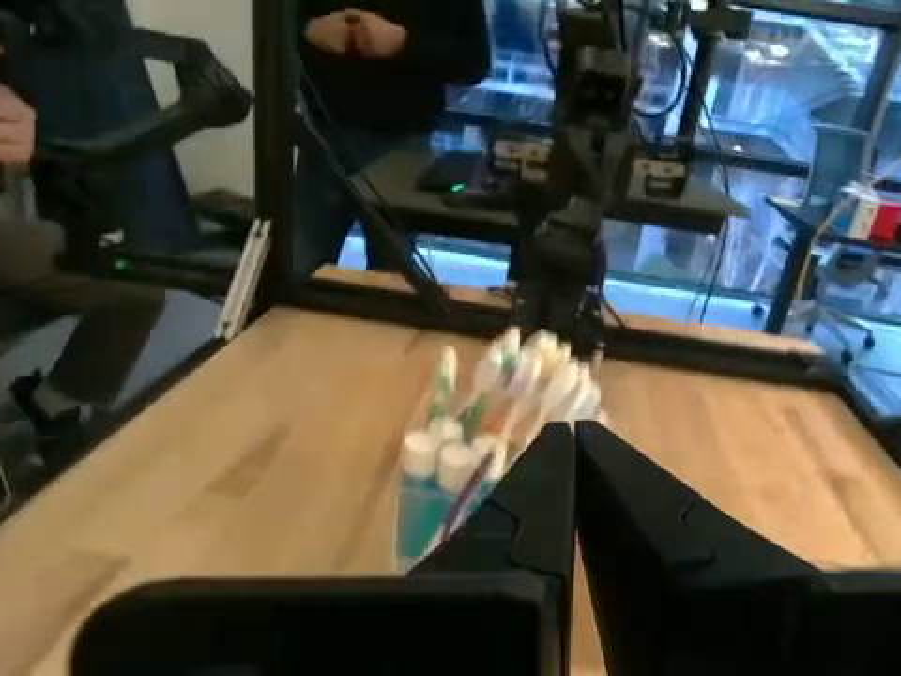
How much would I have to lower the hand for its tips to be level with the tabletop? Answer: 261 millimeters.
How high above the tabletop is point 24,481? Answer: 15 millimeters.
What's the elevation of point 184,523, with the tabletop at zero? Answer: 0 millimeters.
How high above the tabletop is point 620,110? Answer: 292 millimeters.
